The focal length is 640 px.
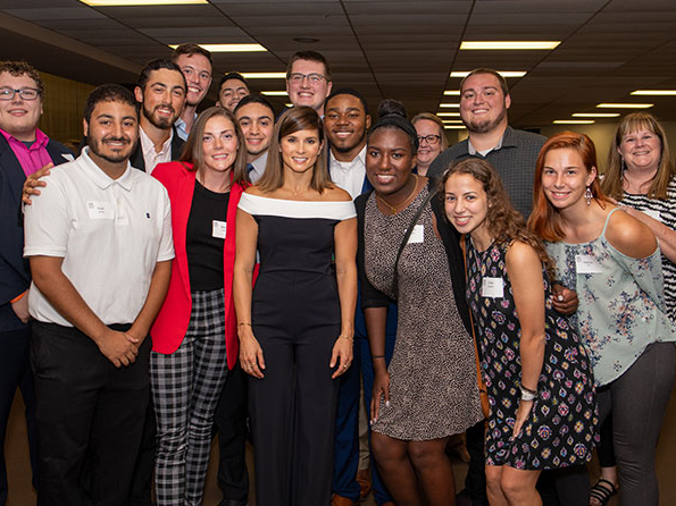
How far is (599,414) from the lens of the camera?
2.69m

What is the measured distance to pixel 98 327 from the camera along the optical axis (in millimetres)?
2411

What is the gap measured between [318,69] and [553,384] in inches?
90.1

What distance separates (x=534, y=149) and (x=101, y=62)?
852 centimetres

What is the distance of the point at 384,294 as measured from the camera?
9.45ft

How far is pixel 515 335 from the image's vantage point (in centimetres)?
241

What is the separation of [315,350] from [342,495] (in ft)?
3.45

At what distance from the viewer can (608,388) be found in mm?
2637

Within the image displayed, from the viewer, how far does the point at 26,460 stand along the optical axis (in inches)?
153

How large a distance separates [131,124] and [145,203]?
32 cm

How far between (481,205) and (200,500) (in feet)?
5.98

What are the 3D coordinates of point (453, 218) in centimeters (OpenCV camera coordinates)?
(45, -13, 251)

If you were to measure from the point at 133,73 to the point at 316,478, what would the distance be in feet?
32.2

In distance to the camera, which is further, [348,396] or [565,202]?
[348,396]

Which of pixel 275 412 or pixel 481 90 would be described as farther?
pixel 481 90

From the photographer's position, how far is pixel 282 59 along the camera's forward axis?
33.8 ft

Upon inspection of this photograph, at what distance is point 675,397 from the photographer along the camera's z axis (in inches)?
211

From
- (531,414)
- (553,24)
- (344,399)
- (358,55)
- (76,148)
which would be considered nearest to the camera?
(531,414)

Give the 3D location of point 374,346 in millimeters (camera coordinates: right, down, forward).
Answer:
(163, 423, 2899)

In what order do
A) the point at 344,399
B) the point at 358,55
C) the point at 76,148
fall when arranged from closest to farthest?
the point at 344,399, the point at 76,148, the point at 358,55

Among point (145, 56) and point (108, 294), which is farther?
point (145, 56)

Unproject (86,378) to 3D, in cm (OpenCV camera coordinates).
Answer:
(-96, 48, 244)

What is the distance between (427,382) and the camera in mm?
2664
